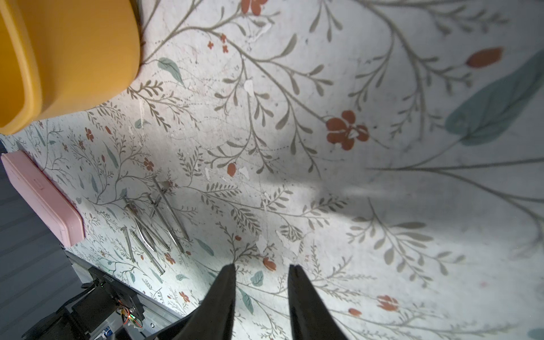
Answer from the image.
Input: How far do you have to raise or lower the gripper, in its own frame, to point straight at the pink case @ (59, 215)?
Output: 5 inches down
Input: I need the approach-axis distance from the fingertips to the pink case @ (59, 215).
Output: 8 inches
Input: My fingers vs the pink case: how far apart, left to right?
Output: 14 inches to the left
